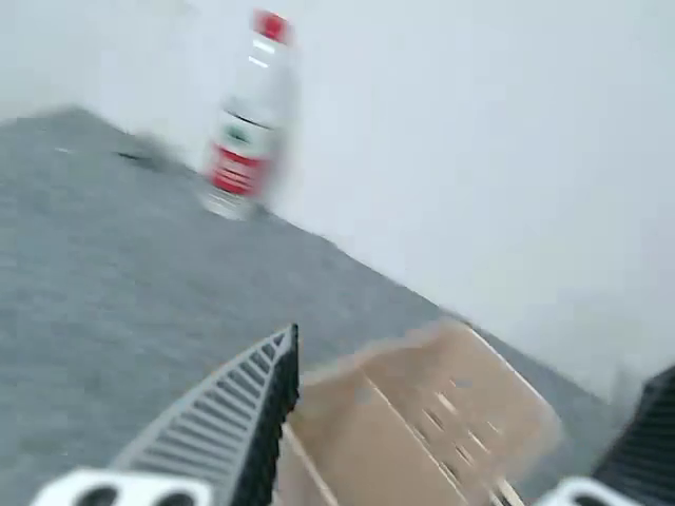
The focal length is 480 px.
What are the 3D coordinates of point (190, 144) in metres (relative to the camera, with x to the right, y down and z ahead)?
(-0.165, -0.124, 0.581)

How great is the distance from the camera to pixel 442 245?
0.555 meters

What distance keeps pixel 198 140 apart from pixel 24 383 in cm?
34.1

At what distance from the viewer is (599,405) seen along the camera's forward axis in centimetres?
58.7

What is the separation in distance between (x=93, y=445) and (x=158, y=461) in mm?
276

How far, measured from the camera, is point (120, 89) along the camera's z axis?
576 millimetres

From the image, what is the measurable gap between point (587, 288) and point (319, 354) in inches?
11.95

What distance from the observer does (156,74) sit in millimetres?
555

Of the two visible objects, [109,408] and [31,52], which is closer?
[109,408]

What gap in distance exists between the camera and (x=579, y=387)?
59.4cm

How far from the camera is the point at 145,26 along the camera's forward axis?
0.535m

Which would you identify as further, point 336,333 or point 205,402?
point 336,333

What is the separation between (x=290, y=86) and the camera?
1.722 feet

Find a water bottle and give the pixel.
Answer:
[248, 127]

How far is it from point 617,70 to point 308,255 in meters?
0.355

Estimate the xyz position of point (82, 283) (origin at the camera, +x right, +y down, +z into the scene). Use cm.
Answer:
(-19.9, 2.9, 39.2)

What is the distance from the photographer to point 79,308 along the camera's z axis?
374 millimetres

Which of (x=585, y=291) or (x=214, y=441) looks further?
(x=585, y=291)
